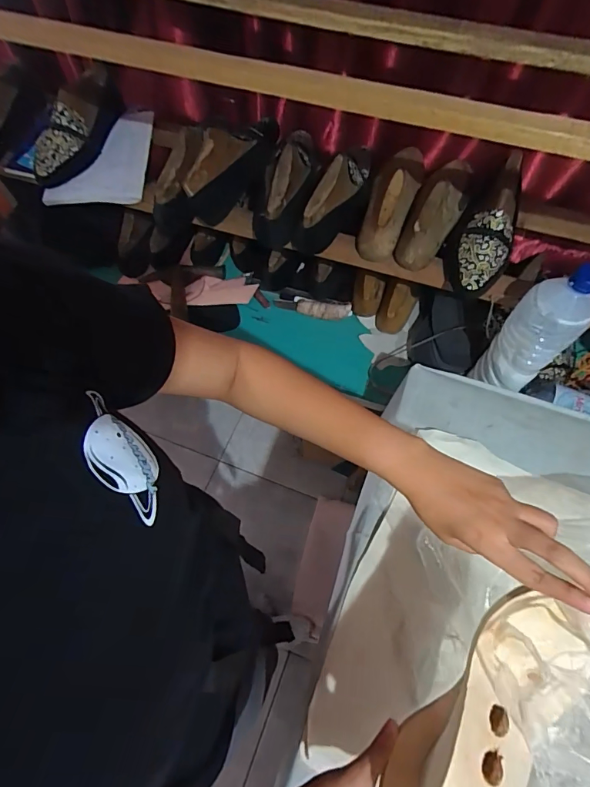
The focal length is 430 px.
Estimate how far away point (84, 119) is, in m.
0.690
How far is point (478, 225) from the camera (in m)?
0.603
